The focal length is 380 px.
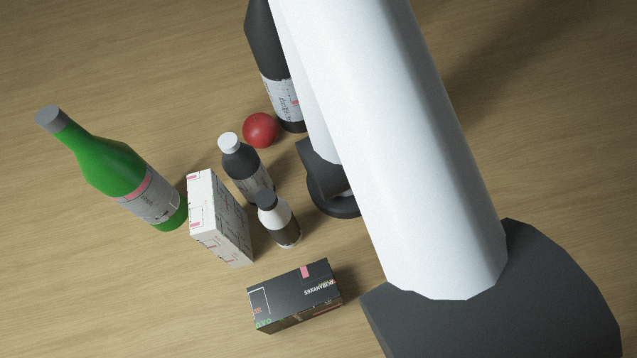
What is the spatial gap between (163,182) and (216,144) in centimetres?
17.1

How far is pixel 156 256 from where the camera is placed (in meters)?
0.67

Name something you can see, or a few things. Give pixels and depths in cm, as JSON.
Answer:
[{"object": "bottle", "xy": [278, 218], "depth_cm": 53.9}, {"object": "box", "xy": [294, 297], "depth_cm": 52.8}]

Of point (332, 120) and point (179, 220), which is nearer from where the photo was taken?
point (332, 120)

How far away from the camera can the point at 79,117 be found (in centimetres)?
85.8

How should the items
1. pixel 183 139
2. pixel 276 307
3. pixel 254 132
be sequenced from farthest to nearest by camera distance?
pixel 183 139 → pixel 254 132 → pixel 276 307

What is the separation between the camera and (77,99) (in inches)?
34.97

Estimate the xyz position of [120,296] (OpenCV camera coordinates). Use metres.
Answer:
(-0.339, 0.202, 0.644)

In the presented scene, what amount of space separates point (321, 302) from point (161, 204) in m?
0.31

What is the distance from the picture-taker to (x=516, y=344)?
0.634ft

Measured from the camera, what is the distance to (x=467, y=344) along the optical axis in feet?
0.64

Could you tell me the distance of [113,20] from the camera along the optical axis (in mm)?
1012

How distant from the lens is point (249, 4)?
53.4cm

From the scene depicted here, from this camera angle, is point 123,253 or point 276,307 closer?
point 276,307

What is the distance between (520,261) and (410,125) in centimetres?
9.9

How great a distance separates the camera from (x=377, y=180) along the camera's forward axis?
221 millimetres

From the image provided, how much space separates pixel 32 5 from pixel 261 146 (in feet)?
3.09

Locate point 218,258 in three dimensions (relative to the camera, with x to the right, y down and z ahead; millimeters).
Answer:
(-173, 139, 650)
